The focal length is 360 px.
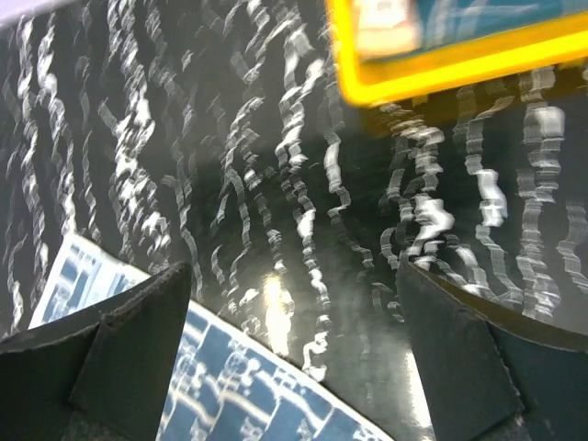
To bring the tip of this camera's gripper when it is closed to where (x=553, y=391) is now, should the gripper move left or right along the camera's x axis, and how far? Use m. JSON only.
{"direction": "right", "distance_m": 0.045}

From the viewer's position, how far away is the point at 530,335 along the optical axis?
0.074 m

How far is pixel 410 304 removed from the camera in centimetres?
13.5

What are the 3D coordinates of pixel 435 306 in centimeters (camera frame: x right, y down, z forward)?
(4.2, 2.5, 11.0)

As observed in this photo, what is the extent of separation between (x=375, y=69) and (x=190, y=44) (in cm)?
22.4

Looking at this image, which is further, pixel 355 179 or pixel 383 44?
pixel 355 179

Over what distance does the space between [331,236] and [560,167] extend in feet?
0.705

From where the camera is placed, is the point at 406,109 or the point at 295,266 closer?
the point at 406,109

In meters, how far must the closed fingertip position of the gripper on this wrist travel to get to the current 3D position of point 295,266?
0.234

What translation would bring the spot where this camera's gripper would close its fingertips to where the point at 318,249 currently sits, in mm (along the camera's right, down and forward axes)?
(23, 7, 225)

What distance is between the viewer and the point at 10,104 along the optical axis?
19.88 inches

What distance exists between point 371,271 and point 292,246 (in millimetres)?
86

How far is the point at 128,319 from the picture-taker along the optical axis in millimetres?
94

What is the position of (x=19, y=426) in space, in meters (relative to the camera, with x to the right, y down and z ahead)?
(-0.048, 0.035, 0.061)

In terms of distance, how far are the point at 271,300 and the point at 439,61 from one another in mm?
290

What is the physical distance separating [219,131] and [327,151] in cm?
12.9

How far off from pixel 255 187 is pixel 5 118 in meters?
0.402

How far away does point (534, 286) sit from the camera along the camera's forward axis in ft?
1.042

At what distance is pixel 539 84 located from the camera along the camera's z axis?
319 mm

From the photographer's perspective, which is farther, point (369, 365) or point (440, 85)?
point (369, 365)

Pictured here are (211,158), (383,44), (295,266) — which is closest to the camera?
(383,44)

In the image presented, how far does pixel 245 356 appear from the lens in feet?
1.297

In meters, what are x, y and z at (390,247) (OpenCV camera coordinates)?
(0.091, 0.023, 0.354)

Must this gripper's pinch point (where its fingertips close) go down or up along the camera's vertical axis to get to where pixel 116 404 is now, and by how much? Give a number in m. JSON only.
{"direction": "down", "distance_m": 0.025}

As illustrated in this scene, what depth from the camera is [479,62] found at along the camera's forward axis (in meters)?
0.278

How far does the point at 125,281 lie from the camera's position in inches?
17.43

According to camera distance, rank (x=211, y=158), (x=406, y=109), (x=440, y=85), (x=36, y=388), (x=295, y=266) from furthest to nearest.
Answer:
(x=211, y=158) → (x=295, y=266) → (x=406, y=109) → (x=440, y=85) → (x=36, y=388)
